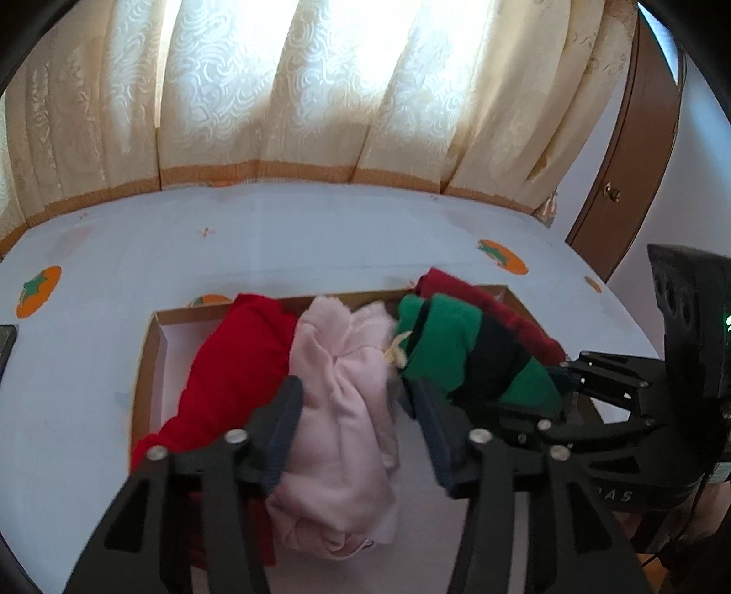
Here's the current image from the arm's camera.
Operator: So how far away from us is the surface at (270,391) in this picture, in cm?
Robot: Approx. 12 cm.
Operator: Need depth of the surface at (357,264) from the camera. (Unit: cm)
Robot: Approx. 27 cm.
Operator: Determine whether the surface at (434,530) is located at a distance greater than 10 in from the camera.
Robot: No.
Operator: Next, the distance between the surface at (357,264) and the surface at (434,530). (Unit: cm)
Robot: Approx. 23 cm.
